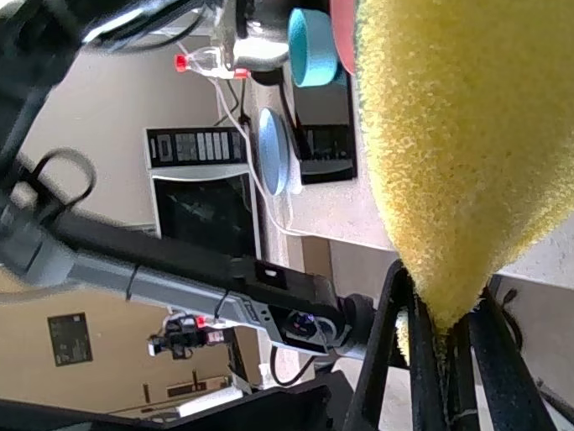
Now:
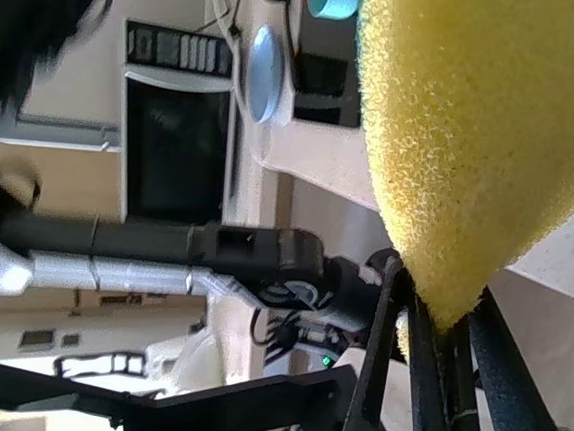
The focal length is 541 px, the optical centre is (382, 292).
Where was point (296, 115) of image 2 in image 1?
[306, 181]
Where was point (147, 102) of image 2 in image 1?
[175, 197]
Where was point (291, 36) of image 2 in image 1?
[289, 111]
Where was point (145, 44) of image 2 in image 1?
[166, 147]
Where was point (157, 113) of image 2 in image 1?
[189, 207]
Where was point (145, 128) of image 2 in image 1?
[177, 221]
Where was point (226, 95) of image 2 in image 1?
[245, 177]
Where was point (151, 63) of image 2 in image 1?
[174, 163]
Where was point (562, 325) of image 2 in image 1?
out of view
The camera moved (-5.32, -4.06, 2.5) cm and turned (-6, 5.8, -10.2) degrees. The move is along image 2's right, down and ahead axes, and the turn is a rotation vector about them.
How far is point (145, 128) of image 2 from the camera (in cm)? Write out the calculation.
In image 1: (177, 221)
Lens distortion: small
Without the rotation = (177, 221) rotated by (6, -5.8, 10.2) degrees = (129, 115)
Disparity in x = 129 - 145 = -16 px
Pixels from centre = 129 - 382 = -253 px
Depth = (focal length · move right - pixels from centre · move ahead) / disparity = (541 · (-5.32) - (-253) · 2.5) / (-16) = (-2878.12 - (-632.5)) / (-16) = -2245.62 / (-16) = 140.4 cm
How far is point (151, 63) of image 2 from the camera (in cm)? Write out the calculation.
In image 1: (174, 163)
Lens distortion: small
Without the rotation = (174, 163) rotated by (6, -5.8, 10.2) degrees = (134, 51)
Disparity in x = 134 - 151 = -17 px
Pixels from centre = 134 - 382 = -248 px
Depth = (focal length · move right - pixels from centre · move ahead) / disparity = (541 · (-5.32) - (-248) · 2.5) / (-17) = (-2878.12 - (-620)) / (-17) = -2258.12 / (-17) = 132.8 cm
